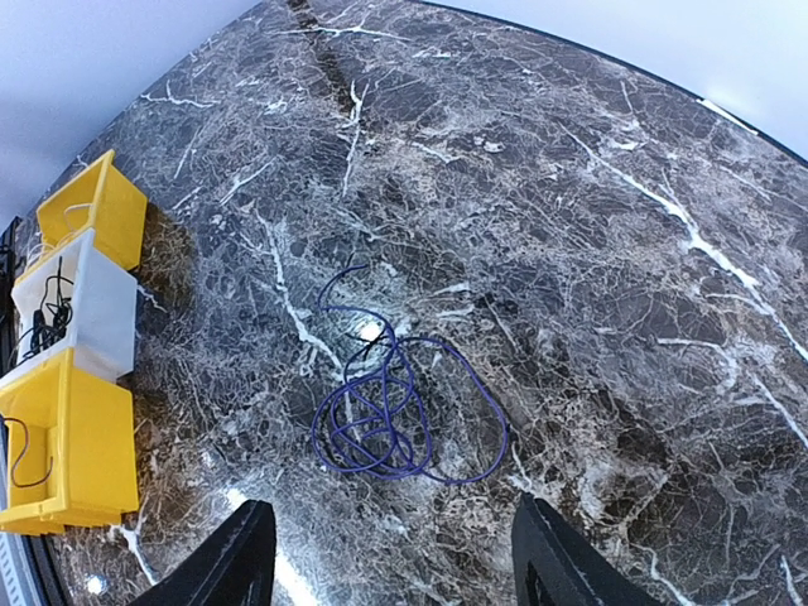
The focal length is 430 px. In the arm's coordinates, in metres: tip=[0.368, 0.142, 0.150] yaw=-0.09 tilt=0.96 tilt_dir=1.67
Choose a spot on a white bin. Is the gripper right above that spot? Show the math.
White bin: at (102, 293)
Spot straight below the gripper: (461, 518)
Error right in the image ≈ -0.285 m
Error up in the image ≈ 0.159 m
Image right, in the arm's axes = (cos(yaw), sin(yaw)) = (cos(-0.09), sin(-0.09)) = (0.996, -0.090)
Image up, in the arm's axes = (-sin(yaw), cos(yaw)) = (0.090, 0.996)
Move = error right × image right + error up × image up = -0.285 × (0.996, -0.090) + 0.159 × (0.090, 0.996) = (-0.270, 0.184) m
Goal = tip + move = (0.368, 0.142) + (-0.270, 0.184) = (0.098, 0.326) m
Length of the move = √((-0.270)² + 0.184²) = 0.327 m
Lined up (within 0.02 m)? 0.327 ≥ 0.02, so no
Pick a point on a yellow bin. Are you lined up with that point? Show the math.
Yellow bin: at (102, 201)
Spot straight below the gripper: (461, 518)
Error right in the image ≈ -0.312 m
Error up in the image ≈ 0.254 m
Image right, in the arm's axes = (cos(yaw), sin(yaw)) = (cos(-0.09), sin(-0.09)) = (0.996, -0.090)
Image up, in the arm's axes = (-sin(yaw), cos(yaw)) = (0.090, 0.996)
Move = error right × image right + error up × image up = -0.312 × (0.996, -0.090) + 0.254 × (0.090, 0.996) = (-0.288, 0.281) m
Goal = tip + move = (0.368, 0.142) + (-0.288, 0.281) = (0.080, 0.423) m
Length of the move = √((-0.288)² + 0.281²) = 0.402 m
Lined up (within 0.02 m)? 0.402 ≥ 0.02, so no
